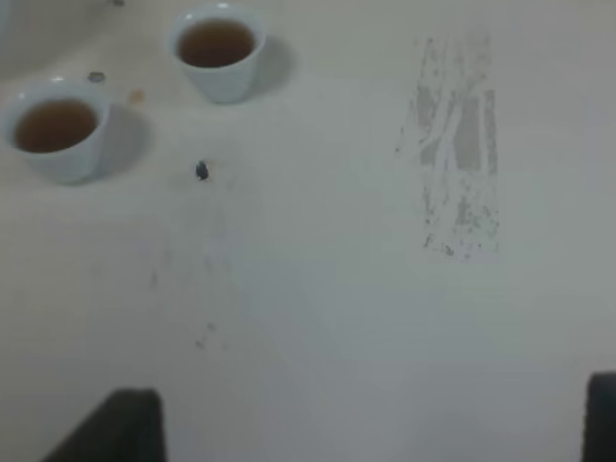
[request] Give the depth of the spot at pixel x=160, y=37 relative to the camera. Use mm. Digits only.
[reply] 556
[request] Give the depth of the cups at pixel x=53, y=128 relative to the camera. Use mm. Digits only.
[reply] 476
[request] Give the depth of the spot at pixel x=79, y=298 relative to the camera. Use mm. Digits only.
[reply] 443
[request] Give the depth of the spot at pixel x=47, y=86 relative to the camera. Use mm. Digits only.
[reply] 470
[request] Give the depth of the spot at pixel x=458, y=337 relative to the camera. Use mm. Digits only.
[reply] 425
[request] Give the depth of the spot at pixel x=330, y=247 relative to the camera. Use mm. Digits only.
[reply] 458
